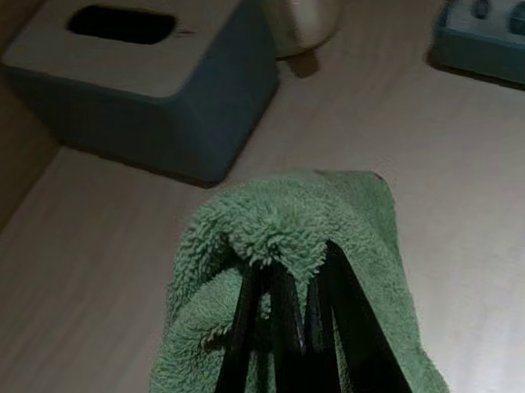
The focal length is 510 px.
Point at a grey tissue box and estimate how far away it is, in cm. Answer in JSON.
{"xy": [139, 67], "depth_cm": 31.3}
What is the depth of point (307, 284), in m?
0.111
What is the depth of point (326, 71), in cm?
39.6
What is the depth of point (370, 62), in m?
0.389
